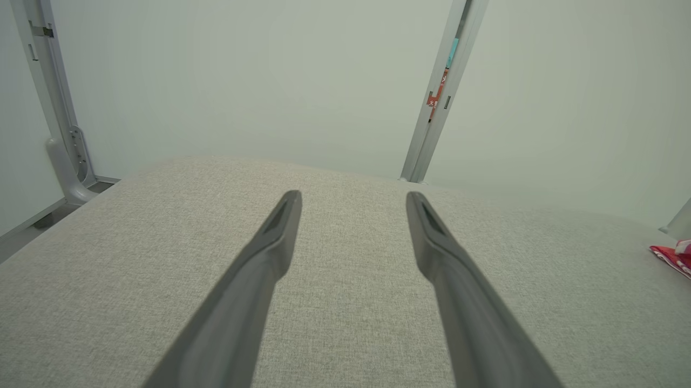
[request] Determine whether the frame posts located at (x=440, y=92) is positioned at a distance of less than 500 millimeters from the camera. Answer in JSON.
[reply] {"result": false}
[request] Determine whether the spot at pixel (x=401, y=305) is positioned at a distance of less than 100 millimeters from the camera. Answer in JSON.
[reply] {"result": false}
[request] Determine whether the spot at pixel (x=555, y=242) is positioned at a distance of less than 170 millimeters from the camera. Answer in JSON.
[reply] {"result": false}
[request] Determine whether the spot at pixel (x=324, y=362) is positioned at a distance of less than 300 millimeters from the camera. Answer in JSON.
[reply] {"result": true}
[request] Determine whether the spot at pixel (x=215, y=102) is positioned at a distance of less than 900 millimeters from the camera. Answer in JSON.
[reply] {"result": true}
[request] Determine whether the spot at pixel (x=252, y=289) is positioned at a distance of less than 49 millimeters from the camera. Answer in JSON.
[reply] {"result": false}
